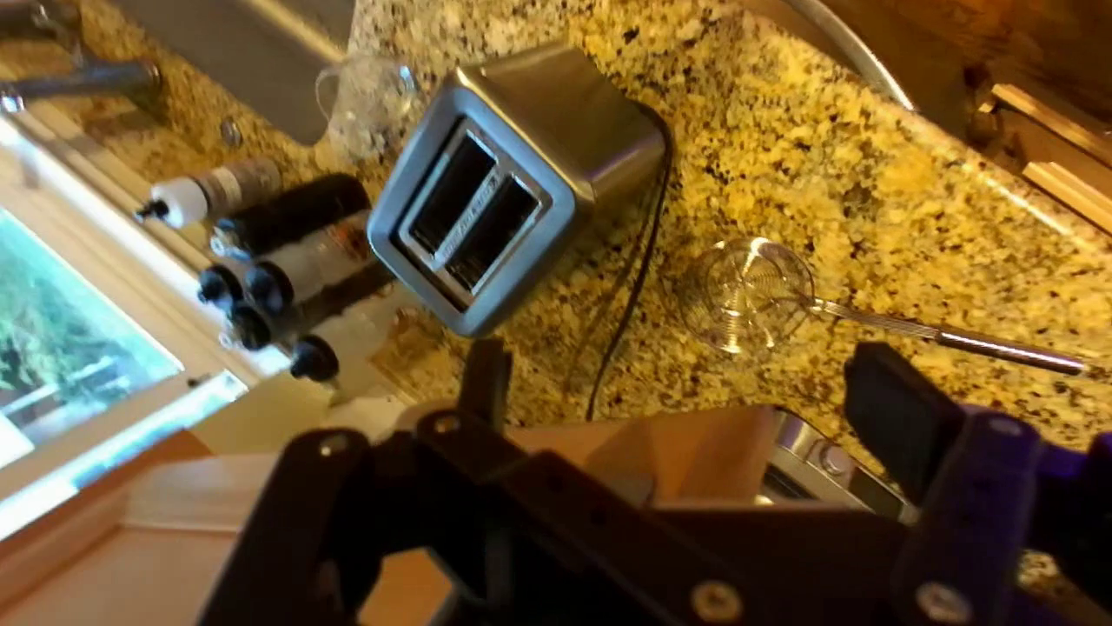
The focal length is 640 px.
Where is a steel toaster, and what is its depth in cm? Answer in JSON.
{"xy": [530, 149], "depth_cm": 55.6}
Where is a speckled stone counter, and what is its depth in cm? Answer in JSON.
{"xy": [782, 149], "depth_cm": 64.4}
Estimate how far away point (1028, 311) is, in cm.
60.3
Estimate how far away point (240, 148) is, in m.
1.061
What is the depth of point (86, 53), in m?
1.130
